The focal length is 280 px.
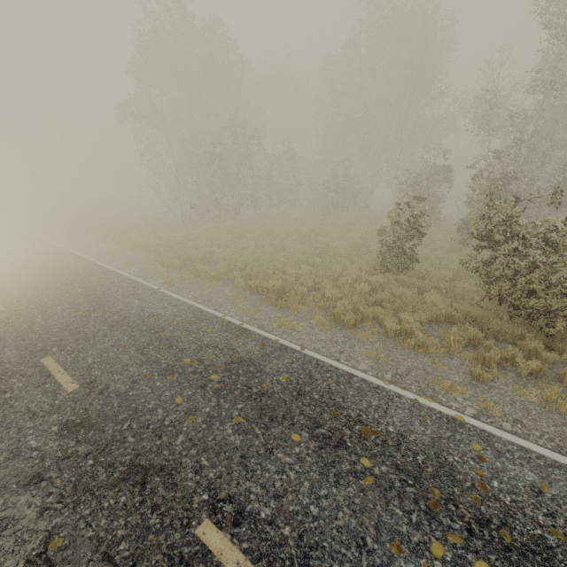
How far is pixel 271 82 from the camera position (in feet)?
113

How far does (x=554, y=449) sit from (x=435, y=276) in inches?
264

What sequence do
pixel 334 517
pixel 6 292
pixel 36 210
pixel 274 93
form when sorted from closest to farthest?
pixel 334 517, pixel 6 292, pixel 36 210, pixel 274 93

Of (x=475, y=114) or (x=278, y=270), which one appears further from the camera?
(x=475, y=114)

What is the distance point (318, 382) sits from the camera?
5414 millimetres

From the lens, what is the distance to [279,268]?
1175 cm

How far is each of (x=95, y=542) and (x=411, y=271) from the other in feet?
35.7

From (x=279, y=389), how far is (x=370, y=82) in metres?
32.3

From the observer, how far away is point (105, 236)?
53.9 feet

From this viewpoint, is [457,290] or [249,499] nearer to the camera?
[249,499]

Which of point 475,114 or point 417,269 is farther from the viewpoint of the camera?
point 475,114

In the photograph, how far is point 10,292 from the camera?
29.1 ft

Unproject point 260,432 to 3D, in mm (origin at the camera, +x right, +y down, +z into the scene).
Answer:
(-342, 2261, 4293)

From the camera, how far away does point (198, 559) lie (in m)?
2.89

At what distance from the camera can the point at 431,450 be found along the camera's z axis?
411 cm

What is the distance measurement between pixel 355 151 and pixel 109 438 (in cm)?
2909

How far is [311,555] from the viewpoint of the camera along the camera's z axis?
2930 millimetres

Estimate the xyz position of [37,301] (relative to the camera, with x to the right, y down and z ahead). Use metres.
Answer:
(-7.22, 0.53, 8.32)

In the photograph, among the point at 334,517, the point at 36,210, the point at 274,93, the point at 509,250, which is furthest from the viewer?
the point at 274,93

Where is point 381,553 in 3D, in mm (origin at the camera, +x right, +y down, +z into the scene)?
(1022, 2816, 2959)
